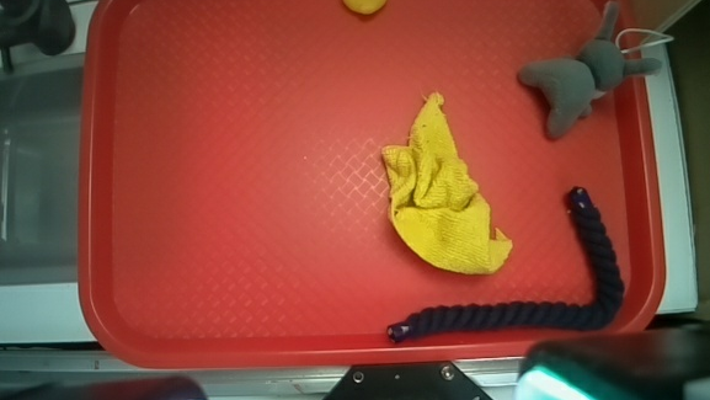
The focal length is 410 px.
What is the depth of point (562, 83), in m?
0.275
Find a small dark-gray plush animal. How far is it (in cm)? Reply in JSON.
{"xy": [571, 80], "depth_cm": 27.2}
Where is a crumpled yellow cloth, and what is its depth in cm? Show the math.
Pixel: (442, 202)
Edges: (389, 218), (472, 179)
Size in pixels = √((472 − 389)² + (218 − 179)²) = 92 px
Real size ≈ 5.9 cm
Depth = focal length × real size ÷ size in pixels = 410 × 5.9 ÷ 92 = 26.3 cm
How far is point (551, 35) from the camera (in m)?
0.298
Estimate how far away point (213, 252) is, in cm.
28.3
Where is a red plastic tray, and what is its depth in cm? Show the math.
Pixel: (245, 328)
Edges: (81, 162), (651, 162)
Size in pixels = 651 − 81 = 570 px
Real size ≈ 40.4 cm
Depth = focal length × real size ÷ size in pixels = 410 × 40.4 ÷ 570 = 29.1 cm
